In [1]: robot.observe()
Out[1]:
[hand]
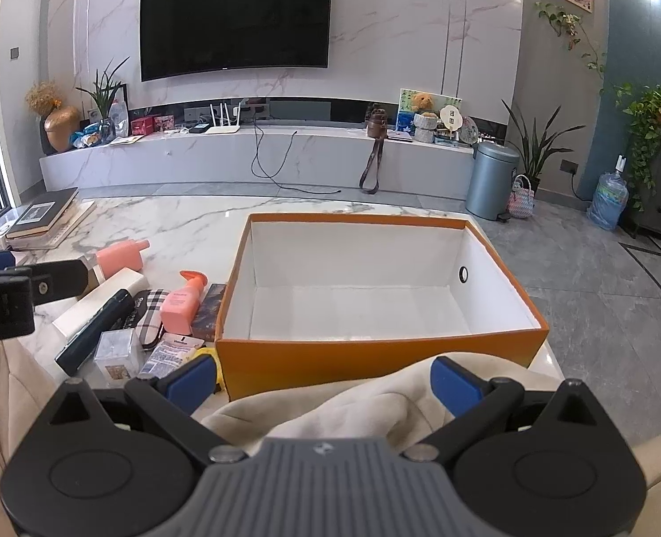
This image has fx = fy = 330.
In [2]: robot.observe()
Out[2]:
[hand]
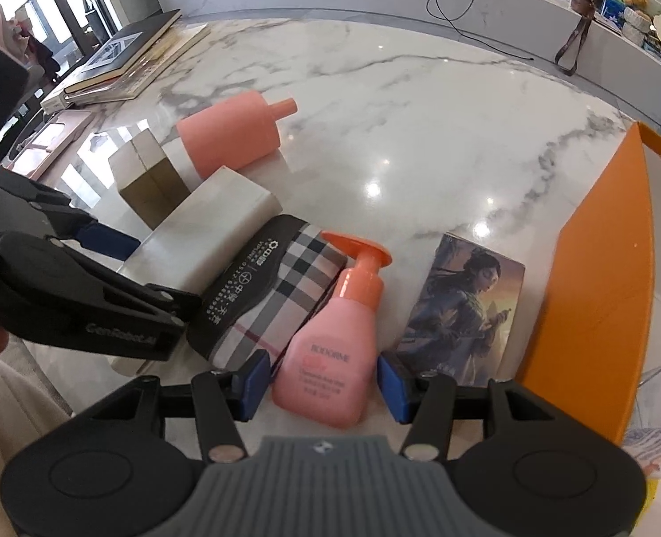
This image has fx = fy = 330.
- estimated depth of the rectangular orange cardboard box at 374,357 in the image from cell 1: 25 cm
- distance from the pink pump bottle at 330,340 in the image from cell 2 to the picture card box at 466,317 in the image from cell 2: 8 cm
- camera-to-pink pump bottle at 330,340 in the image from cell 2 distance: 14 cm
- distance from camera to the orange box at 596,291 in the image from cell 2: 11 cm
